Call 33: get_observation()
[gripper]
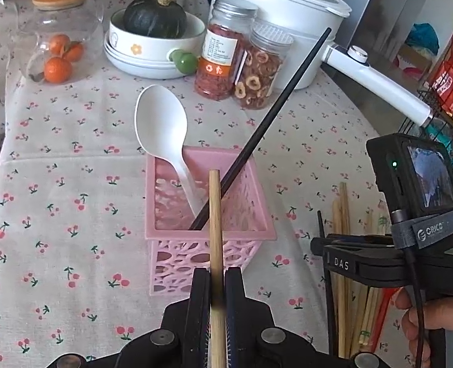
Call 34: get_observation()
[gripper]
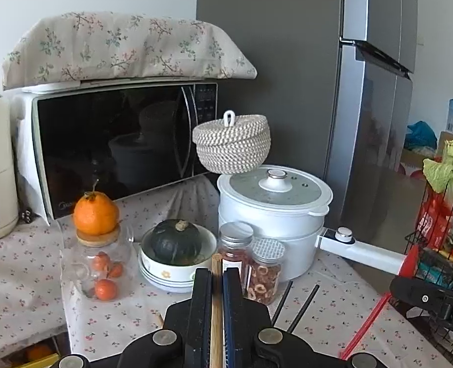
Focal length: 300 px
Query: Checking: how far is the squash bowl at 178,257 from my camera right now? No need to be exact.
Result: 54 cm
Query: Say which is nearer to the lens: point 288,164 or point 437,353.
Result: point 437,353
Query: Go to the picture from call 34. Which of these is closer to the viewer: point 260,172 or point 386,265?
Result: point 386,265
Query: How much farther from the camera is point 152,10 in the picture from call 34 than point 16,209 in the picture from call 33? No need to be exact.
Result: 64 cm
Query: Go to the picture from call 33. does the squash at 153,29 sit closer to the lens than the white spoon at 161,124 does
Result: no
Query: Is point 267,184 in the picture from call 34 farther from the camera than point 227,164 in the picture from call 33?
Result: yes
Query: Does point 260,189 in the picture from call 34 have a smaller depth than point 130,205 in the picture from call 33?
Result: no
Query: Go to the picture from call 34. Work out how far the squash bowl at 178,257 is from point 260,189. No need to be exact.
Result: 21 cm
